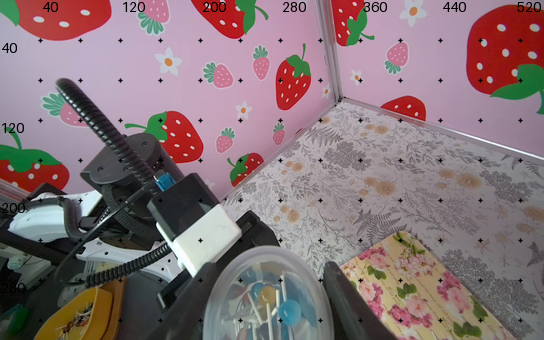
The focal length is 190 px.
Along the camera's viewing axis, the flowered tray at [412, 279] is 0.38m out.
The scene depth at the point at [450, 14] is 0.43m.
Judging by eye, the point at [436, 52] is 0.49m from the camera.
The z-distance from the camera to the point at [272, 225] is 0.60m.
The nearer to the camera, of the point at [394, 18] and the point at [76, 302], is the point at [394, 18].
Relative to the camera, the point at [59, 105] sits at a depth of 0.45m.
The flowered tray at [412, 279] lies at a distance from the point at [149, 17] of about 0.81m.
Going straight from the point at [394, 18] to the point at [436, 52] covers 0.14m.
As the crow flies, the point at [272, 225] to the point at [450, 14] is 0.65m.
